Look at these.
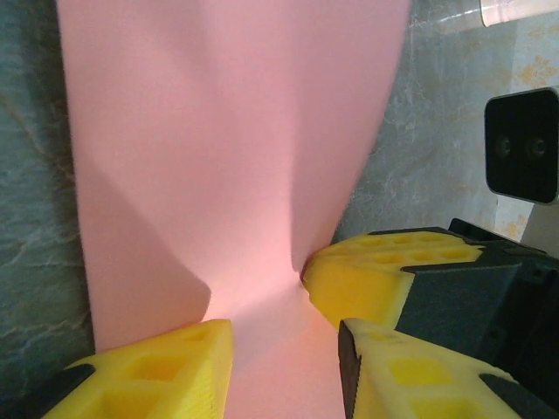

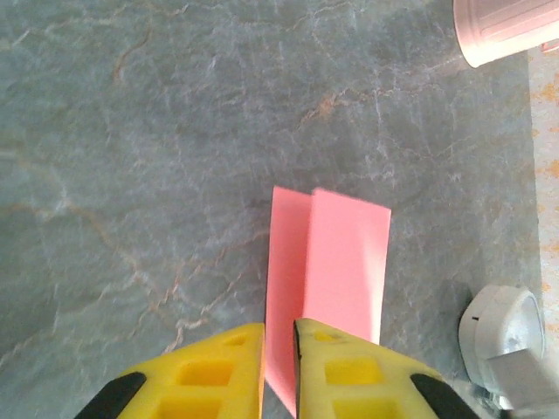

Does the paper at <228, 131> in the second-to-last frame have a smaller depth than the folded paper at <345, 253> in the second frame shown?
yes
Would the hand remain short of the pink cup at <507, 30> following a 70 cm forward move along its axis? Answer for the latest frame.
no
